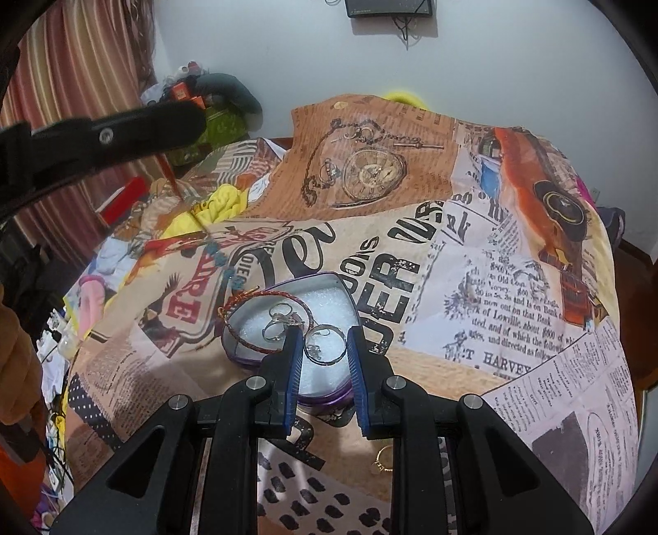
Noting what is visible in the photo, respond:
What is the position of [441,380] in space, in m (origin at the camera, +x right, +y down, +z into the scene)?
(0.086, 0.078, 0.155)

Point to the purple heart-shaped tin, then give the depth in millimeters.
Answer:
(239, 357), 154 millimeters

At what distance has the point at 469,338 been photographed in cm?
17.1

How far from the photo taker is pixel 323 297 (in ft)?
0.643

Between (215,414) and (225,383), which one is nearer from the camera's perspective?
(215,414)

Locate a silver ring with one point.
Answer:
(327, 344)

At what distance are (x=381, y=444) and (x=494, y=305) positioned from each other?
0.476 feet

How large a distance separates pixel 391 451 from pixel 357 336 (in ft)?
0.302

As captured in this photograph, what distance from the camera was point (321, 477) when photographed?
0.385 feet

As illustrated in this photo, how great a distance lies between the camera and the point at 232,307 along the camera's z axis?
18.1 cm

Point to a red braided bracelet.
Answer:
[255, 321]

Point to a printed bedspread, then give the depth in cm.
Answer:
(485, 313), 17.8 cm

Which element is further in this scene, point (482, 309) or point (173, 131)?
point (482, 309)

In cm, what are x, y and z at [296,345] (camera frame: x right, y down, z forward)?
(-1.0, 3.1, 10.3)

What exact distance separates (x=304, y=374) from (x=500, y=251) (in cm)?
21.8

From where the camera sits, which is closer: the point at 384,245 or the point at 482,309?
the point at 482,309

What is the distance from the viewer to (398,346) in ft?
0.603

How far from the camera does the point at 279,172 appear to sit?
574 mm

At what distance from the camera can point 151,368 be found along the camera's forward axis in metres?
0.186

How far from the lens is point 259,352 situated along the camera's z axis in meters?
0.161

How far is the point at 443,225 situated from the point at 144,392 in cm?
34.6
